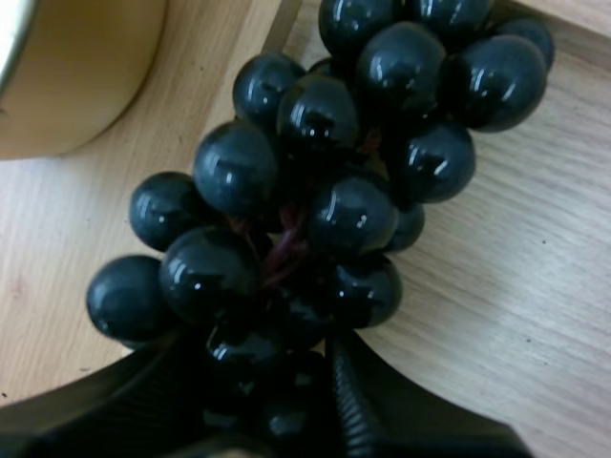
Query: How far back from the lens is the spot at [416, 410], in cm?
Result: 5.8 centimetres
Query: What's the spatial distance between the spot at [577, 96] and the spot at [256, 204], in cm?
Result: 9.6 centimetres
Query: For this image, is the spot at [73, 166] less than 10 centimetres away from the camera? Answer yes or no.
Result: no
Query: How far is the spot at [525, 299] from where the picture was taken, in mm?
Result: 116 millimetres
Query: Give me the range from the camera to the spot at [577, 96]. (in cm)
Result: 10.3 centimetres
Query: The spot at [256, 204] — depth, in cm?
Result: 7.9 centimetres
